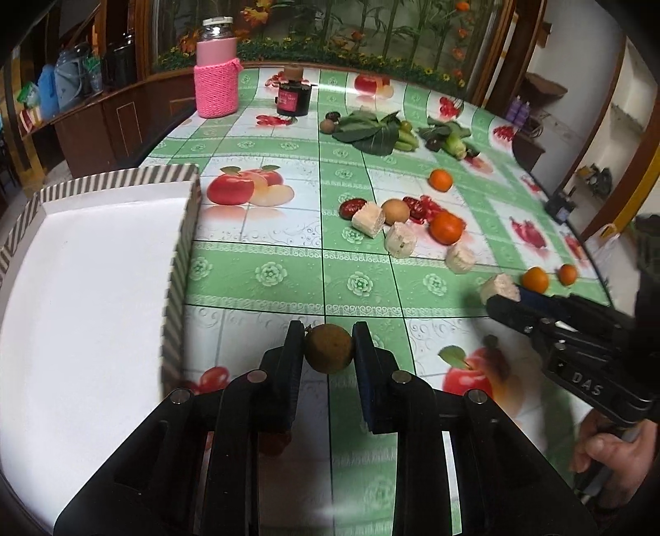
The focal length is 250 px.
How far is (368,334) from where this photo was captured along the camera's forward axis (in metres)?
0.11

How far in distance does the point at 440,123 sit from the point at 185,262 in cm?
48.1

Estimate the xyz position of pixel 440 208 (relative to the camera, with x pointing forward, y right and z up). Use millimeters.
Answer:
(274, 134, 73)

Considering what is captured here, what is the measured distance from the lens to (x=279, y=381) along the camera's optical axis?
78 mm

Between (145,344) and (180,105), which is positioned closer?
(145,344)

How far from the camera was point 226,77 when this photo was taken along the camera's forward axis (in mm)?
297

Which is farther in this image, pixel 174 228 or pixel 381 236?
pixel 381 236

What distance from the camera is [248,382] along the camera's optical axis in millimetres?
74

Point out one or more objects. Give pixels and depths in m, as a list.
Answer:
- small round brown fruit [329,349]: 0.111 m
- white striped-rim tray [182,231]: 0.149 m

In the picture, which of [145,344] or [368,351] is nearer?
[368,351]

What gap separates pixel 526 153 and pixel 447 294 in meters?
1.70

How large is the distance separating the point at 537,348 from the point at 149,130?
5.234ft

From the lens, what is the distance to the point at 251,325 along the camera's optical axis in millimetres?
157

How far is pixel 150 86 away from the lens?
769 millimetres

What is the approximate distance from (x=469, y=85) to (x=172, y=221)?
5.224 feet

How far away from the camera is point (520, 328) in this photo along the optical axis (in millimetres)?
124

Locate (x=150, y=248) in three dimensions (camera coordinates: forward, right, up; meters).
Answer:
(0.170, -0.142, 0.017)

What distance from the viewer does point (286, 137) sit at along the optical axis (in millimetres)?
322
